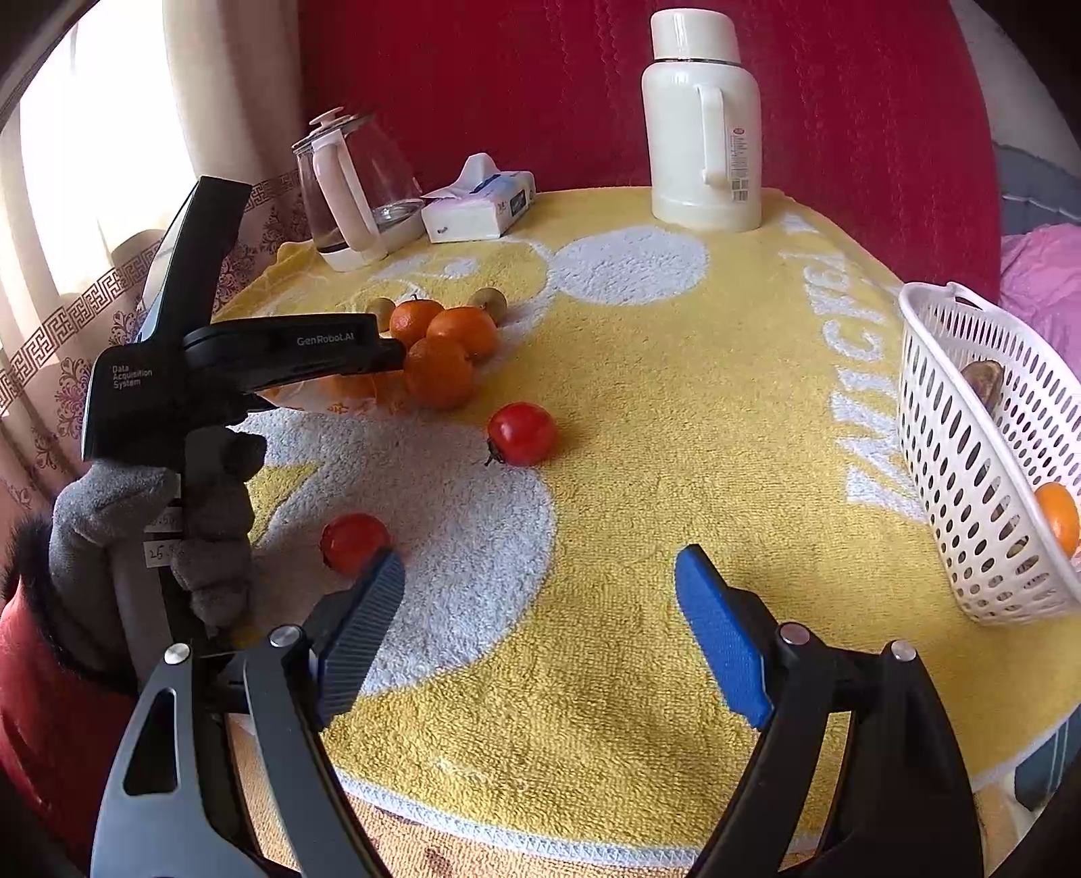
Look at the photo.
The distance of the orange at pixel 467,324 from the small red tomato at pixel 519,431 is about 4 inches.
Of the orange at pixel 467,324 and the small red tomato at pixel 519,431, the camera is farther from the orange.
Measured across, the small red tomato at pixel 519,431 comes to 1 inch.
